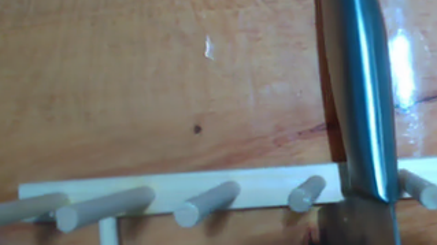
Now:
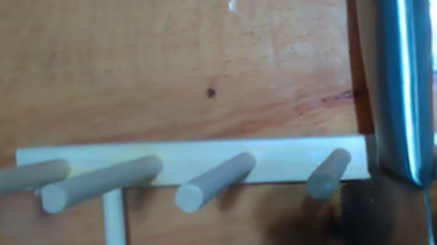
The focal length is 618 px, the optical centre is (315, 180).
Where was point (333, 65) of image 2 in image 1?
[307, 101]
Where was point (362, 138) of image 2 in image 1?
[335, 166]
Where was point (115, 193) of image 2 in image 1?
[111, 222]
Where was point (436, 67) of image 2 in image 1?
[397, 101]
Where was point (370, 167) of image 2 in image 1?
[343, 191]
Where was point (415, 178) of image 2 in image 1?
[382, 195]
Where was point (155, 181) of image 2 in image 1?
[148, 209]
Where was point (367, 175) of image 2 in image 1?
[341, 198]
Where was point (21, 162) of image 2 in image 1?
[22, 195]
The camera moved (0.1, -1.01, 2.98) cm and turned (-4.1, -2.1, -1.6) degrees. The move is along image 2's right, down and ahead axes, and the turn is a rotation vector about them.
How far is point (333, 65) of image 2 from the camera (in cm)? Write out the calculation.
In image 1: (307, 101)
Lens distortion: small
With the camera's turn undone = (307, 101) rotated by (4.1, 2.1, 1.6) degrees = (333, 56)
Shift in y = 56 − 65 = -9 px, too small to triangulate
Estimated depth ≈ 28.8 cm
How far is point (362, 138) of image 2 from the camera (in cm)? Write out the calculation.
In image 1: (335, 166)
Lens distortion: small
With the camera's turn undone = (335, 166) rotated by (4.1, 2.1, 1.6) degrees = (359, 122)
Shift in y = 122 − 138 = -16 px
Pixels from centre = 122 − 180 = -58 px
Depth = (focal length × move down − pixels from centre × move ahead) / shift = (618 × (-1.01) − (-58) × 2.98) / (-16) = (-624.18 − (-172.84)) / (-16) = -451.34 / (-16) = 28.2 cm
